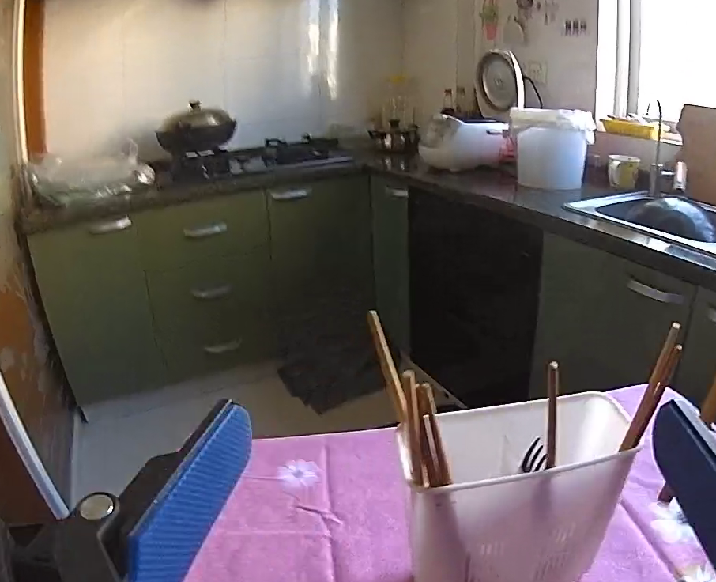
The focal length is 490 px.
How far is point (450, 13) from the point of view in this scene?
186.1 cm

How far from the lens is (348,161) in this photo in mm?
1792

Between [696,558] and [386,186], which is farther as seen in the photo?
[386,186]

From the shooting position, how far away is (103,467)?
4.688 ft

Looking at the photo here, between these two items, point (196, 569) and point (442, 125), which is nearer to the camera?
point (196, 569)

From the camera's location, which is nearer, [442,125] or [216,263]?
[442,125]

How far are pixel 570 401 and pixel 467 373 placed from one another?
4.070ft

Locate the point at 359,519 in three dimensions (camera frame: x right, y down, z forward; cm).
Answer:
(-0.6, 20.5, 40.5)

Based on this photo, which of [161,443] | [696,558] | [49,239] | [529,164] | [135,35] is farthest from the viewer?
[135,35]

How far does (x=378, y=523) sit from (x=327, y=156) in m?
1.670

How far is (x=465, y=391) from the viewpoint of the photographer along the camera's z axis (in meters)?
1.544

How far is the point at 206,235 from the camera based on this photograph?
5.307ft

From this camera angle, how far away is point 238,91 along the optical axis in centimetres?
198.3

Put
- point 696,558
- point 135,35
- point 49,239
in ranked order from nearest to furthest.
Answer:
1. point 696,558
2. point 49,239
3. point 135,35

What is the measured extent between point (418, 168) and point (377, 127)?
0.598m

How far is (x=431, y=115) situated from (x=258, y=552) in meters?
2.031

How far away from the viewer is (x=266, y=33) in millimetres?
1943

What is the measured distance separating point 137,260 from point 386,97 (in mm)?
1421

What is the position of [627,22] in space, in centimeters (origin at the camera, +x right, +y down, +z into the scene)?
(89.5, -93.8, 130.2)

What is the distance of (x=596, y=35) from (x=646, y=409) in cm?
155.9

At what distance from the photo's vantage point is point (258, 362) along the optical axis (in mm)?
1882

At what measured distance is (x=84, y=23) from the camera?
157.9 cm

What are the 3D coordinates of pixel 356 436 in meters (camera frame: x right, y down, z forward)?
(-0.005, 0.157, 0.515)
